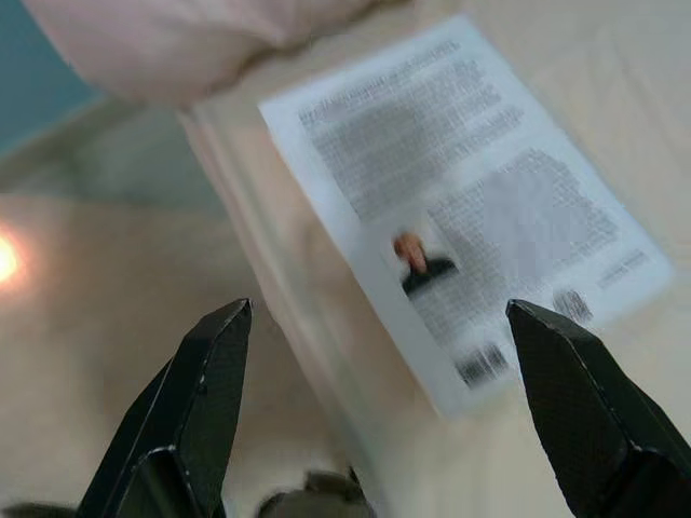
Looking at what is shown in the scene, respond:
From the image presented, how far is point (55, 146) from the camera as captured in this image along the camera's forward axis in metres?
0.88

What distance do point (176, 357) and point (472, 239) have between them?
0.17m

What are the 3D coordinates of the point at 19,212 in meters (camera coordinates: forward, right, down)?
(0.869, -0.647, -0.081)

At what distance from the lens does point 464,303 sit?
0.21 m

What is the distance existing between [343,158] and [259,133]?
0.05 m

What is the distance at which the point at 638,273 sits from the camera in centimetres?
21.3

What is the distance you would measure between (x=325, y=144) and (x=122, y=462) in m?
0.21

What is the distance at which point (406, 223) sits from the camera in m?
0.23

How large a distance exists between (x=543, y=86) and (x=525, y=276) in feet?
0.39

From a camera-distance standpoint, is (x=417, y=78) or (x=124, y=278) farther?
(x=124, y=278)

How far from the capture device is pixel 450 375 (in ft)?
0.67

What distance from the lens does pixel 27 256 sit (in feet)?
2.80

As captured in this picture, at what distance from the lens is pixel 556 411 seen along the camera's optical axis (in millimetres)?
84

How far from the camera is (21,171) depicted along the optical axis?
891 mm

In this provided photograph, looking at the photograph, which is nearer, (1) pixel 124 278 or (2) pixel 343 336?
(2) pixel 343 336

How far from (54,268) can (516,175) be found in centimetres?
90.4

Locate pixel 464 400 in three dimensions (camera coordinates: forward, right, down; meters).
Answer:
(0.202, 0.055, 0.068)

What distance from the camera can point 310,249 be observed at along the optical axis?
9.17 inches

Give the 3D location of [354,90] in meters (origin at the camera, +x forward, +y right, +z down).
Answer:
(0.260, 0.005, -0.097)

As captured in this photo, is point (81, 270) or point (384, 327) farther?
point (81, 270)

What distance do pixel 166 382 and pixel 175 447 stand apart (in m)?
0.01

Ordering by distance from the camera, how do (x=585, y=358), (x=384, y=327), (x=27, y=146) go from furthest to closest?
1. (x=27, y=146)
2. (x=384, y=327)
3. (x=585, y=358)

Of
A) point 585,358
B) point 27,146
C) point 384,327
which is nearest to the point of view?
point 585,358
